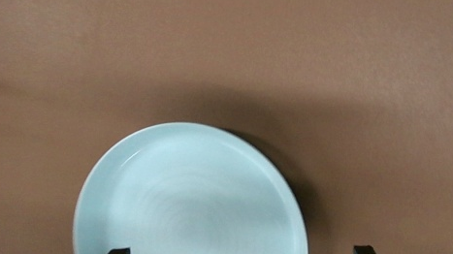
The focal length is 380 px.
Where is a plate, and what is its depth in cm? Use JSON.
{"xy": [205, 212], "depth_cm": 29.6}
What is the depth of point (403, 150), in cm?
27.0
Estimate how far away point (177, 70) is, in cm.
29.9
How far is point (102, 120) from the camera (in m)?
0.314
